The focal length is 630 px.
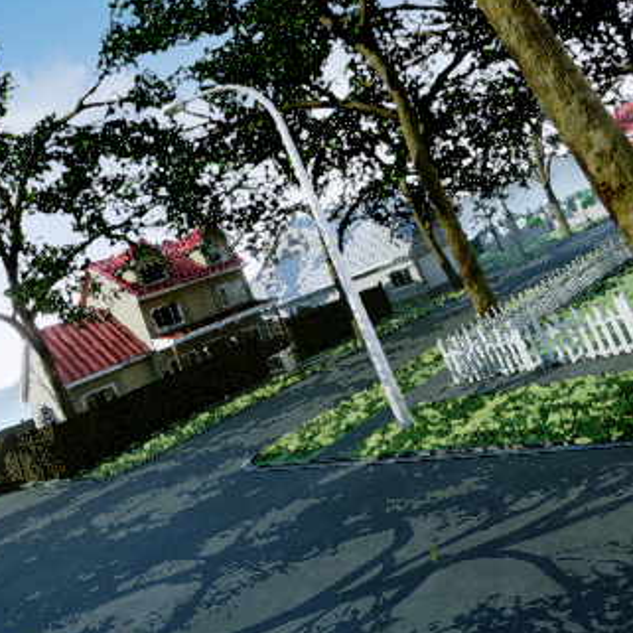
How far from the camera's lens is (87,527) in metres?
16.3

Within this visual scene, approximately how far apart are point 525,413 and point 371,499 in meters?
3.33

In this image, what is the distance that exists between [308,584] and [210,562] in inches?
104

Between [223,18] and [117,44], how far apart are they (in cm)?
447

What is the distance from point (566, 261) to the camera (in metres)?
35.3

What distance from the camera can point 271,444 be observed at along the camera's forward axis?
17842 mm

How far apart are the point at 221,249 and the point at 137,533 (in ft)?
87.9

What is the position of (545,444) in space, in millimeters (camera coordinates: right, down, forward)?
(3403, 1855, 10805)

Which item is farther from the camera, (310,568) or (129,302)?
(129,302)

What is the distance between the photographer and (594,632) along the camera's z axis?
20.4 ft

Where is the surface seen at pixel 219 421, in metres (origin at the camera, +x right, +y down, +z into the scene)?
(-3.94, 3.95, 25.37)

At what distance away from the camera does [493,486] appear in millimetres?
9952

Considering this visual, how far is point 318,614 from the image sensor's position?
8.09 meters

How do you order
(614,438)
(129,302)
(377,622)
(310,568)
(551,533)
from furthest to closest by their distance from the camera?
(129,302), (614,438), (310,568), (551,533), (377,622)

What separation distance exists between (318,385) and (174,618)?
52.6 ft

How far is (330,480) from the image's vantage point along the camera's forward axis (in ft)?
42.5

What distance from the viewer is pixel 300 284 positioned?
51.5 meters

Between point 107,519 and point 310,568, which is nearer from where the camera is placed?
point 310,568

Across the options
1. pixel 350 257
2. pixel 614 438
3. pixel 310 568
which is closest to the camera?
pixel 310 568

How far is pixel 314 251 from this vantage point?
5264cm

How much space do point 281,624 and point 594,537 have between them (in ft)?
11.9

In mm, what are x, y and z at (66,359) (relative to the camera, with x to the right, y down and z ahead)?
(-13282, 2247, 32465)

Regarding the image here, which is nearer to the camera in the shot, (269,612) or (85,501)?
(269,612)
